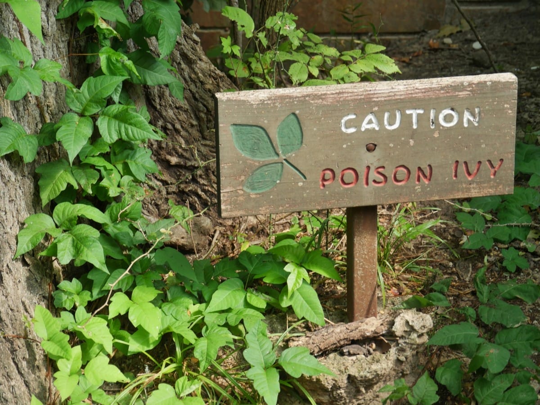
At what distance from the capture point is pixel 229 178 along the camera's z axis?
2.00 m

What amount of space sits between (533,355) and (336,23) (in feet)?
10.8

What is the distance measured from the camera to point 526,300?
249 centimetres

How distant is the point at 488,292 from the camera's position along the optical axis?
2.56 metres

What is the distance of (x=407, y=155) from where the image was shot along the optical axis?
6.84ft

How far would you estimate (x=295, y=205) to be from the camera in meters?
2.07

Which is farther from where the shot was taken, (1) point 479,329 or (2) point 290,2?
(2) point 290,2

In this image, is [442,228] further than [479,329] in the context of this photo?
Yes

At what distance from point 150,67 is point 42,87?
0.43m

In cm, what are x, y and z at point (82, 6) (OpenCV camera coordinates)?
(-69, -72, 218)

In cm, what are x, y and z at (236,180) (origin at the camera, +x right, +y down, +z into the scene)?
(-11, -8, 201)

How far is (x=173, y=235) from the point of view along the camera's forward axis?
274 centimetres

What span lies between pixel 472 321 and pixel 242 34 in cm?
259

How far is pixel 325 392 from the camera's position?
2.21m

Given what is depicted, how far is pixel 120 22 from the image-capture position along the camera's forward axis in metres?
2.35

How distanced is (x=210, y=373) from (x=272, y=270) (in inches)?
18.1

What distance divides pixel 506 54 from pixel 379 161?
290 centimetres

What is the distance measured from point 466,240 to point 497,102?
98cm

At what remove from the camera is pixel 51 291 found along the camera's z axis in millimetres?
2312

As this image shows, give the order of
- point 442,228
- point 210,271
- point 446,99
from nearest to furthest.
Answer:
point 446,99, point 210,271, point 442,228

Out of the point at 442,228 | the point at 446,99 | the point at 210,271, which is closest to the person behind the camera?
the point at 446,99

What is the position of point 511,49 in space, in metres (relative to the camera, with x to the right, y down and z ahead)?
(1.83, -1.16, 4.51)
